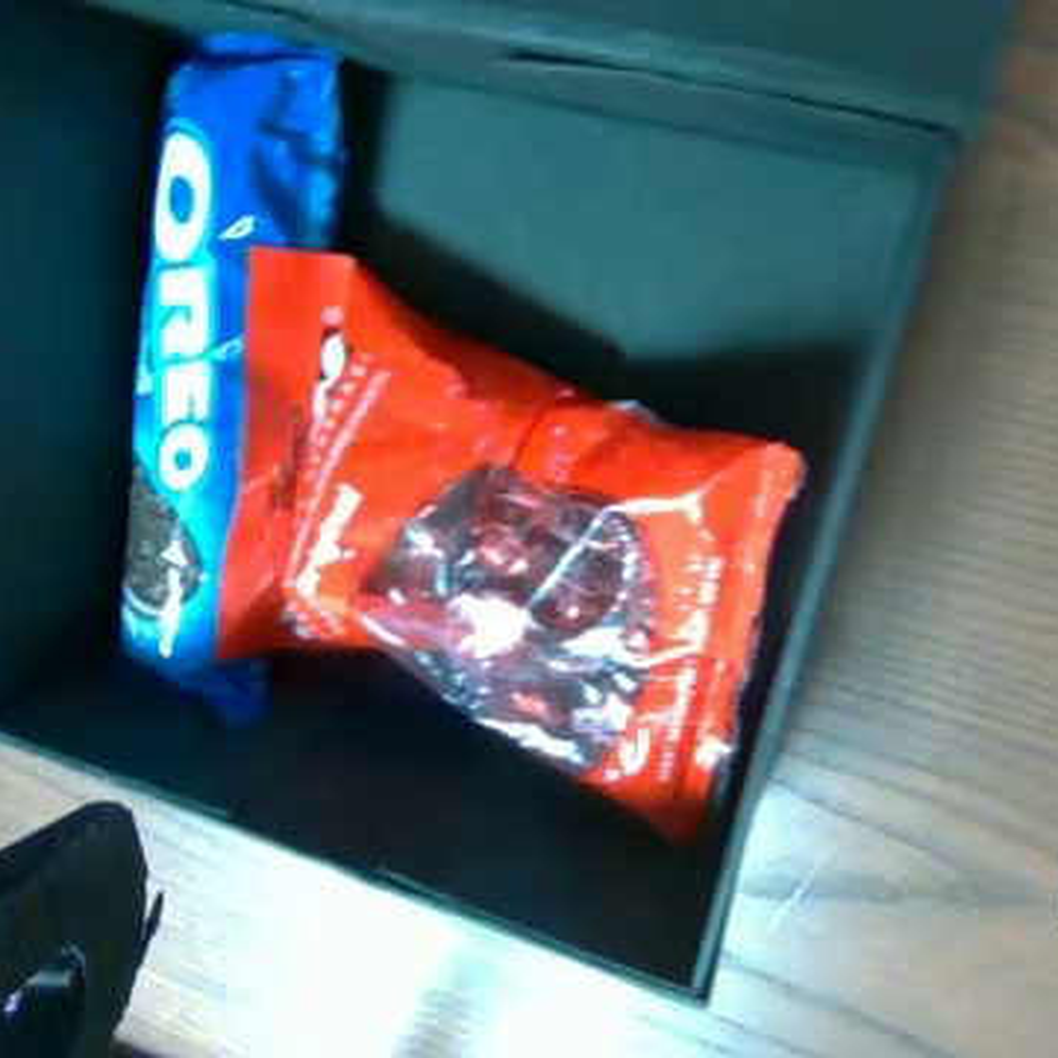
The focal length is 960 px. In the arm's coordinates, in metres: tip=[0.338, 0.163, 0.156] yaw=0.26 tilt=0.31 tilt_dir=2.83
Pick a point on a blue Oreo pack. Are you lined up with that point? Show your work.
Blue Oreo pack: pixel (245, 192)
Where the gripper would land: (738, 550)
Error right in the image: about -0.124 m
Error up in the image: about 0.075 m
Image right, in the arm's axes = (cos(yaw), sin(yaw)) = (cos(0.26), sin(0.26)) = (0.966, 0.257)
Image up, in the arm's axes = (-sin(yaw), cos(yaw)) = (-0.257, 0.966)
Move = error right * image right + error up * image up = -0.124 * (0.966, 0.257) + 0.075 * (-0.257, 0.966) = (-0.139, 0.041) m
Goal = tip + move = (0.338, 0.163) + (-0.139, 0.041) = (0.199, 0.204) m
Length of the move = sqrt((-0.139)^2 + 0.041^2) = 0.145 m
Lined up (within 0.02 m)? 0.145 >= 0.02, so no
